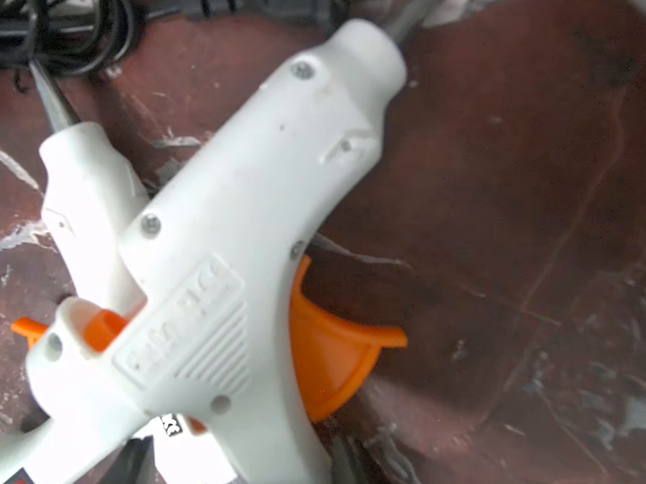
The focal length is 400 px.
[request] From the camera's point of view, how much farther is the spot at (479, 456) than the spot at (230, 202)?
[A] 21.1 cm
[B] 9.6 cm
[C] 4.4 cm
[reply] [C]
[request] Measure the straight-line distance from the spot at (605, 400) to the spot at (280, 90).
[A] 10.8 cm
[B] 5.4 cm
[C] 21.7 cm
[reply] [A]
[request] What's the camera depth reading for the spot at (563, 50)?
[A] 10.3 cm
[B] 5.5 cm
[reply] [A]
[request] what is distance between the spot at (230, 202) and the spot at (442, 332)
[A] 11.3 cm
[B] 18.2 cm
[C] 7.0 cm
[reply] [C]
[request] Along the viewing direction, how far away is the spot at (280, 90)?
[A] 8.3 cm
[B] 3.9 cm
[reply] [A]
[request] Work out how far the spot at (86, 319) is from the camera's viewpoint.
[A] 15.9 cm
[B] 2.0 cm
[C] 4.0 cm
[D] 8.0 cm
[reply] [D]
